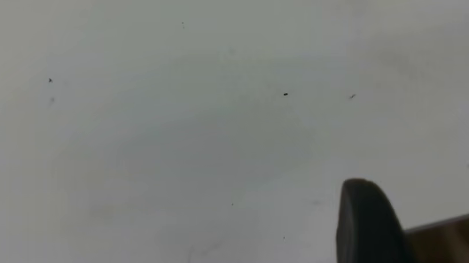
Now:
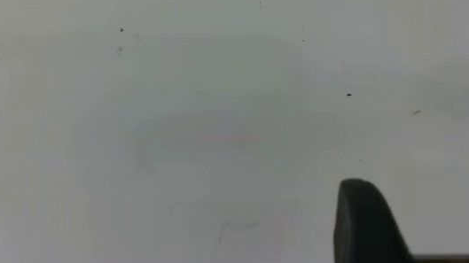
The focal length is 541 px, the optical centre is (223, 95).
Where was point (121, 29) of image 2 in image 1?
[50, 80]
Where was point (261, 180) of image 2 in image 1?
[216, 197]
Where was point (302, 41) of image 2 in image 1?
[229, 51]
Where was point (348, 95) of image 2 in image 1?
[284, 93]
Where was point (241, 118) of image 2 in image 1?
[185, 140]
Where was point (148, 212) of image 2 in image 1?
[111, 256]
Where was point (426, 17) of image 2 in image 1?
[341, 2]
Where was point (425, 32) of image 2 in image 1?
[344, 16]
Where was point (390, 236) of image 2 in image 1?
on the gripper
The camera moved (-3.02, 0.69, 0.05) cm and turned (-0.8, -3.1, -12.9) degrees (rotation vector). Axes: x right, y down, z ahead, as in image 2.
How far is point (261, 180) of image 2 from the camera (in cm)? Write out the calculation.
Same point in image 1: (216, 197)
Lens distortion: small
With the camera's turn undone = (216, 197) rotated by (0.8, 3.1, 12.9) degrees = (223, 188)
Shift in x = 223 - 261 = -38 px
Pixels from centre = 223 - 223 = 0 px
Depth = (focal length * move right - pixels from centre * move ahead) / shift = (541 * (-3.02) - 0 * 0.05) / (-38) = (-1633.82 - 0) / (-38) = -1633.82 / (-38) = 43.0 cm
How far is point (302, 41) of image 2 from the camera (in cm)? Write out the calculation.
Same point in image 1: (229, 51)
Lens distortion: small
With the camera's turn undone = (229, 51) rotated by (0.8, 3.1, 12.9) degrees = (269, 49)
Shift in x = 269 - 302 = -33 px
Pixels from centre = 269 - 223 = 46 px
Depth = (focal length * move right - pixels from centre * move ahead) / shift = (541 * (-3.02) - 46 * 0.05) / (-33) = (-1633.82 - 2.3) / (-33) = -1636.12 / (-33) = 49.6 cm
